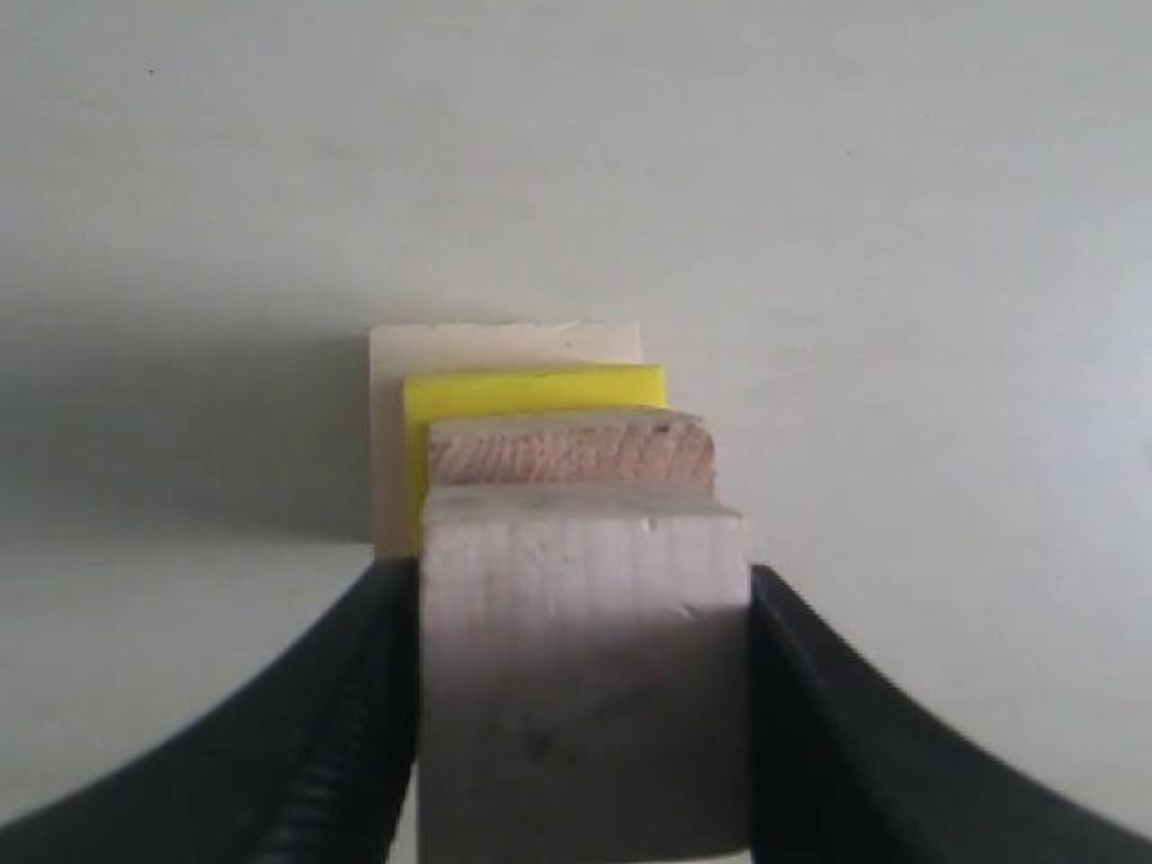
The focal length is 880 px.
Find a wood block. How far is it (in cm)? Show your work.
Position in the image: (585, 603)
Edges: (422, 672), (744, 672)
Size in the image = 744 - 422 = 322 px
Real size: about 3.8 cm
Distance = focal length * real size / size in the image = 880 * 3.8 / 322 = 10.4 cm
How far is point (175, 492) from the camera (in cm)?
31.6
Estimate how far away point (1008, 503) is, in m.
0.372
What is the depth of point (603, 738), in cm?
7.5
